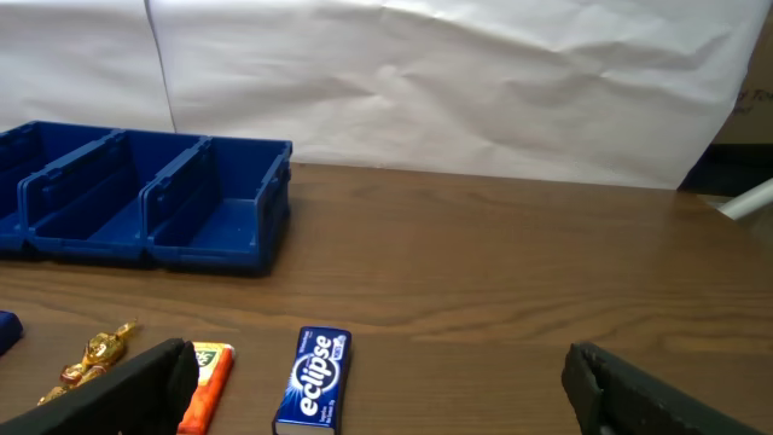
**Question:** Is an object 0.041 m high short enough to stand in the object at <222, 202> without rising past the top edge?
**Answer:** Yes

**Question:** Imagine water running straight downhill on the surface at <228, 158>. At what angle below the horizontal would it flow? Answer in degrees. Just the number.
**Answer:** 86

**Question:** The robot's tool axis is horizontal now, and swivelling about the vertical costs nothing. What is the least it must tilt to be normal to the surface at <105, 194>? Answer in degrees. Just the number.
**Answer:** 2

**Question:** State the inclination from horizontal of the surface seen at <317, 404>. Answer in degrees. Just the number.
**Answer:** 6

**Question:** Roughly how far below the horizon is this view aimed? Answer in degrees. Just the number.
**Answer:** 30

